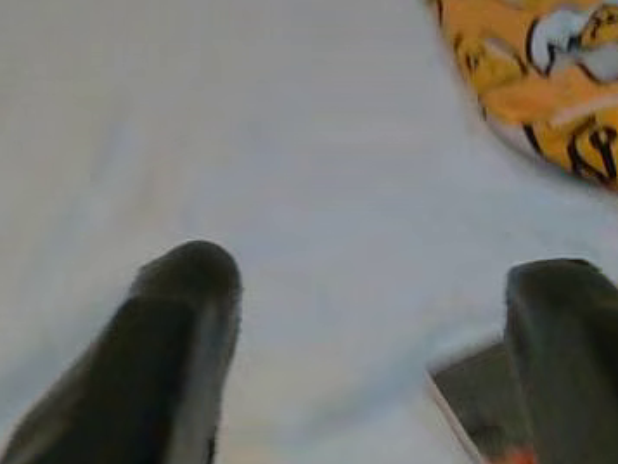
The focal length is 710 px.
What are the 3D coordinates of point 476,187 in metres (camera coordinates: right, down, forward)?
(0.100, -0.026, 0.416)

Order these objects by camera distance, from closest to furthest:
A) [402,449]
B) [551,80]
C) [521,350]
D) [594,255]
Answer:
[521,350]
[402,449]
[594,255]
[551,80]

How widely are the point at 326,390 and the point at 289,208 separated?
136 mm

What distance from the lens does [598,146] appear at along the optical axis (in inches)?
16.49

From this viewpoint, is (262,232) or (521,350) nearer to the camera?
(521,350)

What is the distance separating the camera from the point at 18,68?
58.7cm

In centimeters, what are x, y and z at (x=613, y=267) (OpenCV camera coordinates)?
(15.3, 1.8, 35.2)

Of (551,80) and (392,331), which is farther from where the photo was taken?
(551,80)

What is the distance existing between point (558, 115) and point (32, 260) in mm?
326

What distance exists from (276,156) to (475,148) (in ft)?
0.422

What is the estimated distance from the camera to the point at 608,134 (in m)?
0.420

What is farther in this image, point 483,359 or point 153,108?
point 153,108

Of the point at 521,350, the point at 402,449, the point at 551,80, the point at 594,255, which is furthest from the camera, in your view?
the point at 551,80

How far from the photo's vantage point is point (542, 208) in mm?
396

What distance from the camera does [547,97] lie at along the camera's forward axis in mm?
462

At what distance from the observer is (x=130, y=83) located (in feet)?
1.813

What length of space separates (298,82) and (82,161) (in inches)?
6.96

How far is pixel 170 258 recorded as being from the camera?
0.328 ft

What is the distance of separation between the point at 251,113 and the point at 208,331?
1.419 feet

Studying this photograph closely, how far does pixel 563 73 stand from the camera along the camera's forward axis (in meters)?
0.493

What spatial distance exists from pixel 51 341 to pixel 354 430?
145mm

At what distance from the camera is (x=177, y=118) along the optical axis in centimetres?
50.1

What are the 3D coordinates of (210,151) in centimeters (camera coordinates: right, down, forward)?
(-6.5, -5.3, 46.3)
